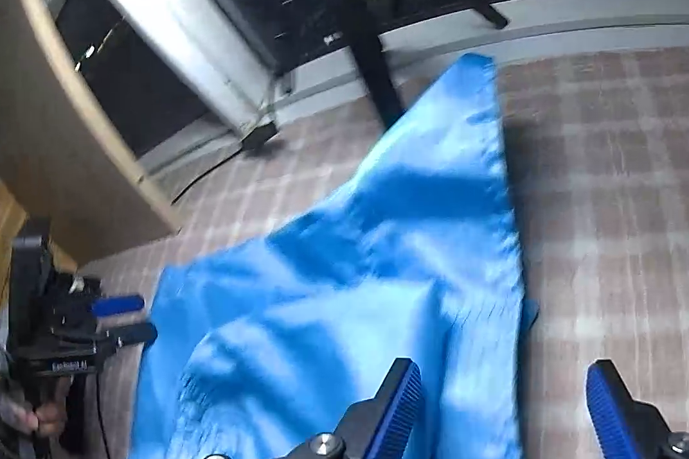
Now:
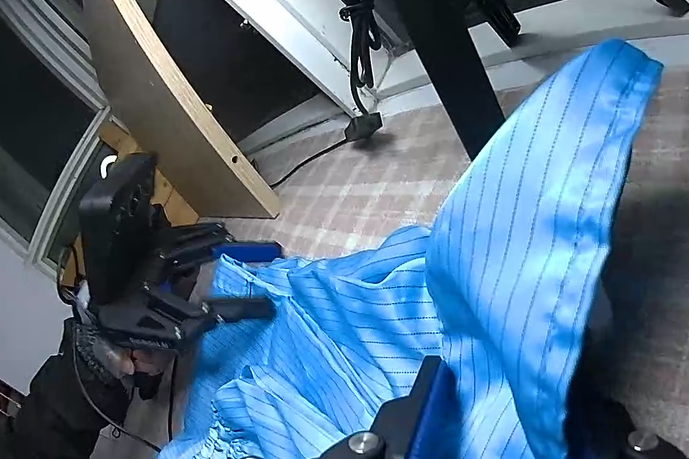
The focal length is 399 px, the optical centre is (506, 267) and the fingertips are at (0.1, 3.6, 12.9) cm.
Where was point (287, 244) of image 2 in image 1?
[201, 247]
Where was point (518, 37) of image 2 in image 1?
[384, 53]
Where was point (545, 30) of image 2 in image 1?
[403, 47]
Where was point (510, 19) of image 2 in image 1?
[378, 40]
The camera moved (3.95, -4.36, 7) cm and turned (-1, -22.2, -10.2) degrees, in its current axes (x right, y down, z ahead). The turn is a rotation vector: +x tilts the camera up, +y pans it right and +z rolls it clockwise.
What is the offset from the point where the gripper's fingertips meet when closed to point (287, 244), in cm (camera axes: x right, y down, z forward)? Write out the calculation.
Match in image 1: (201, 247)
Lens distortion: too large to triangulate
Depth by eye ≈ 29.8 cm
Right of the camera ≈ -18.3 cm
Down from the camera ≈ -1.9 cm
From the fingertips = (right, down, depth) - fingertips = (-18.3, -1.9, 29.8) - (0.1, 3.6, 12.9) = (-18.4, -5.5, 16.9) cm
Between the fingers? no
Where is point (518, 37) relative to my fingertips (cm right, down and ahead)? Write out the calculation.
Match in image 1: (384, 53)
Lens distortion: too large to triangulate
Depth by eye ≈ 24.0 cm
Right of the camera ≈ 0.9 cm
Down from the camera ≈ -15.7 cm
From the fingertips = (right, down, depth) - fingertips = (0.9, -15.7, 24.0) - (0.1, 3.6, 12.9) = (0.8, -19.3, 11.1) cm
Between the fingers? no
